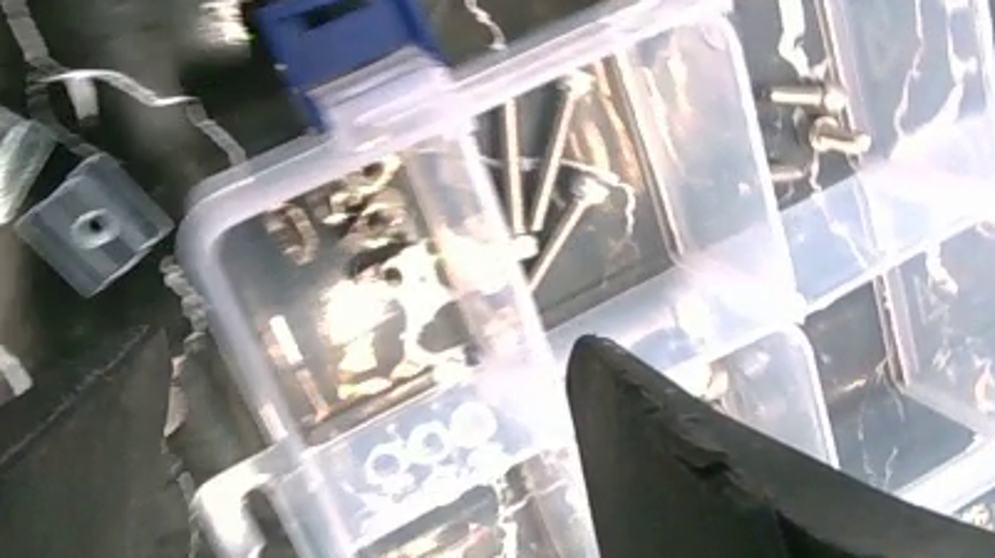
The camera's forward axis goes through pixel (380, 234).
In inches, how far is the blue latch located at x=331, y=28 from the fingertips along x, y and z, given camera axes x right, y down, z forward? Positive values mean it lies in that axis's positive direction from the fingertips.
(-0.3, -2.2, 0.8)
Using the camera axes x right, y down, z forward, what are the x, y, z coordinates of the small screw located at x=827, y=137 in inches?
(4.2, -0.9, 9.0)
